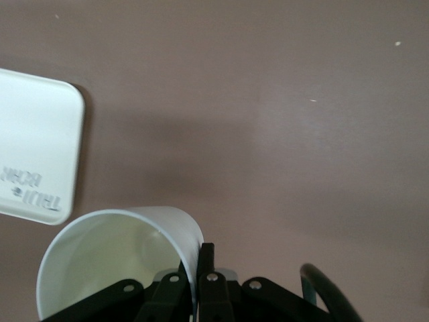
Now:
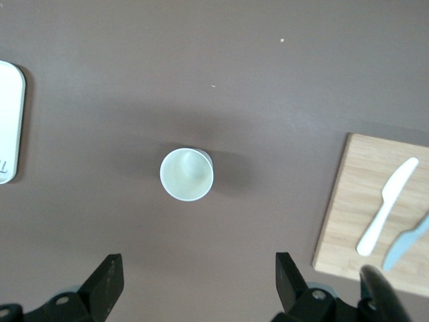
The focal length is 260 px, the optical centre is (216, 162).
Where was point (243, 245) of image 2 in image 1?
[348, 285]
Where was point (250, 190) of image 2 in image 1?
[357, 220]
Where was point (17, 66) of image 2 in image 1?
[75, 85]
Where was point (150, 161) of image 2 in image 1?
[236, 190]
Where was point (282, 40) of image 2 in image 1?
[398, 43]
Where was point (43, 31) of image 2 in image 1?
[106, 43]
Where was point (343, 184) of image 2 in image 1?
out of view
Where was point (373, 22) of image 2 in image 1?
out of view
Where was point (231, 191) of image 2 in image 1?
[334, 222]
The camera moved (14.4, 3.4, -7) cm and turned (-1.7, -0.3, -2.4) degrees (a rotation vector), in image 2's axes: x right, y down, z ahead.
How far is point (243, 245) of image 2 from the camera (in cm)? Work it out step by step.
Same point in image 1: (348, 285)
Lens distortion: small
With the camera's turn undone = (348, 285) rotated by (1.7, 0.3, 2.4) degrees = (343, 281)
Disparity in x = 343 - 243 = 100 px
Pixels from centre = 343 - 216 = 127 px
Depth = (focal length * move right - pixels from centre * move ahead) / disparity = (260 * 14.4 - 127 * (-7)) / 100 = (3744 - (-889)) / 100 = 4633 / 100 = 46.3 cm
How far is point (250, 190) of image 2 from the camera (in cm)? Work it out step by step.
Same point in image 1: (357, 220)
Lens distortion: small
With the camera's turn undone = (357, 220) rotated by (1.7, 0.3, 2.4) degrees = (355, 218)
Disparity in x = 355 - 250 = 105 px
Pixels from centre = 355 - 216 = 139 px
Depth = (focal length * move right - pixels from centre * move ahead) / disparity = (260 * 14.4 - 139 * (-7)) / 105 = (3744 - (-973)) / 105 = 4717 / 105 = 44.9 cm
